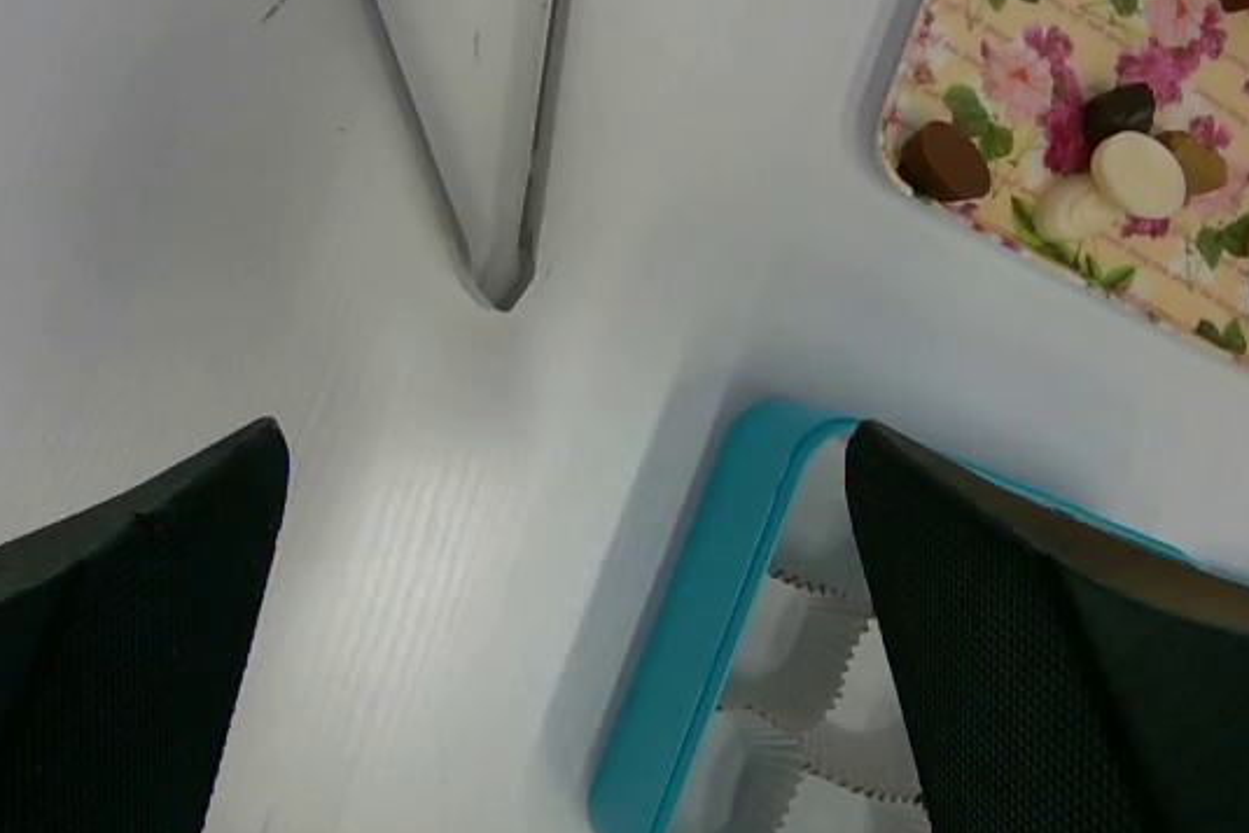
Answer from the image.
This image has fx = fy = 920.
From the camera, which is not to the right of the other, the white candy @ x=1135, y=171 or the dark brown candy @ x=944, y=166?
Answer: the dark brown candy
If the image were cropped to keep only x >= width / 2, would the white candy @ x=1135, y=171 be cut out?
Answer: no
